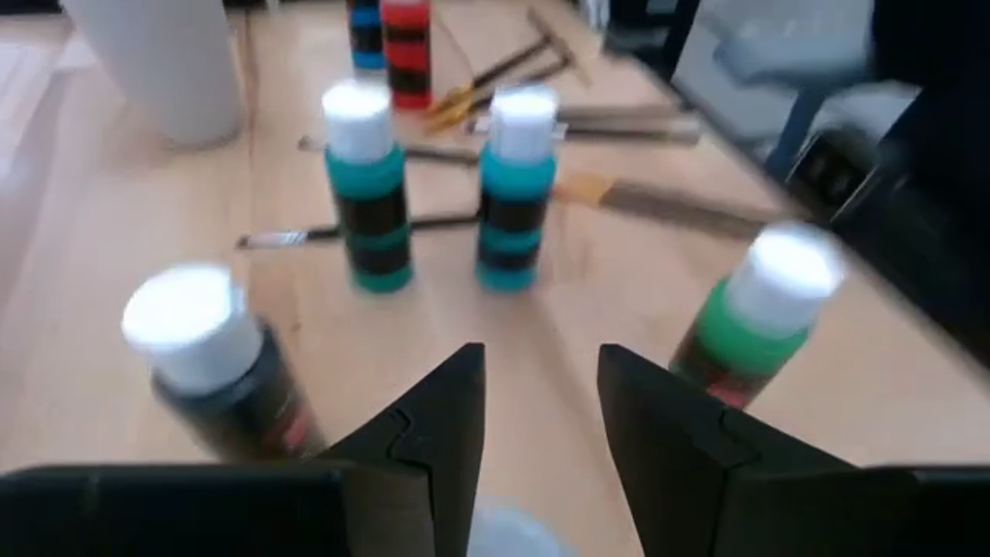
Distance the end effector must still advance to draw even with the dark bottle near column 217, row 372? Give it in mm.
14 mm
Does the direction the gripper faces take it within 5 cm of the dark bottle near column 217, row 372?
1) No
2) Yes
1) No
